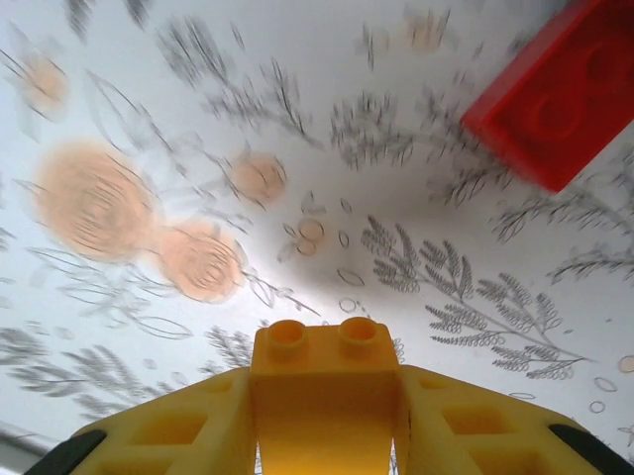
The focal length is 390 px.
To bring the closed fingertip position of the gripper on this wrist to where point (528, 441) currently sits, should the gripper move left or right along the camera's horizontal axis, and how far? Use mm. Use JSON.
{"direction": "right", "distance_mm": 31}

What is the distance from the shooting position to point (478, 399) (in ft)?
0.23

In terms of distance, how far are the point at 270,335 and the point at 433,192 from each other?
7.8cm

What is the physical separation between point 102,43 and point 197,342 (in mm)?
109

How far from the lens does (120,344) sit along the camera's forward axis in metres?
0.15

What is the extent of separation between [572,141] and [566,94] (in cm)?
1.3

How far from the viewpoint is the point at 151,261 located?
5.55 inches

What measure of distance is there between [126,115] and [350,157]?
0.245ft

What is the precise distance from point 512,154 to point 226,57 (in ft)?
0.30

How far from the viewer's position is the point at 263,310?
0.15 metres

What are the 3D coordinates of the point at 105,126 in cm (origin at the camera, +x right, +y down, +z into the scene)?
(-7.1, -3.7, 12.6)

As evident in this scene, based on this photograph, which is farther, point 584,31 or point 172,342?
point 172,342

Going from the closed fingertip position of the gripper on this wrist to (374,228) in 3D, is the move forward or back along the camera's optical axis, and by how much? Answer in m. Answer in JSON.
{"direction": "forward", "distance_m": 0.044}

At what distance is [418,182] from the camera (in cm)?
13.3

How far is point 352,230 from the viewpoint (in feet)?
0.45

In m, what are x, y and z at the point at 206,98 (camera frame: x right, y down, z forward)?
(-0.037, -0.045, 0.124)

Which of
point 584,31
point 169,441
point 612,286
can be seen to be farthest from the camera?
point 612,286

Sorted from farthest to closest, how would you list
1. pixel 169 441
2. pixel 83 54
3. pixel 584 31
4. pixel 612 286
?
pixel 612 286 > pixel 83 54 > pixel 584 31 > pixel 169 441

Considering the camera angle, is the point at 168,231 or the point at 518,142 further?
the point at 168,231

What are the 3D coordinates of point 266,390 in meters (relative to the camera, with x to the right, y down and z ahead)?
(-0.011, 0.032, 0.082)

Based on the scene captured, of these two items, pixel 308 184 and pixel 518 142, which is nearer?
pixel 518 142

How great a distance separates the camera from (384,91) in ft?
0.41

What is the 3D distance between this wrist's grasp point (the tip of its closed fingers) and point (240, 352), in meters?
0.07

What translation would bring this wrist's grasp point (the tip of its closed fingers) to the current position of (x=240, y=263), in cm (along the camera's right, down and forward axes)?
(-3.0, -2.6, 4.8)

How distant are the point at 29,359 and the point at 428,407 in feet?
0.53

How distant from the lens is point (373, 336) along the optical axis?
0.09m

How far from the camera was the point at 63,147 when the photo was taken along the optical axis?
0.421ft
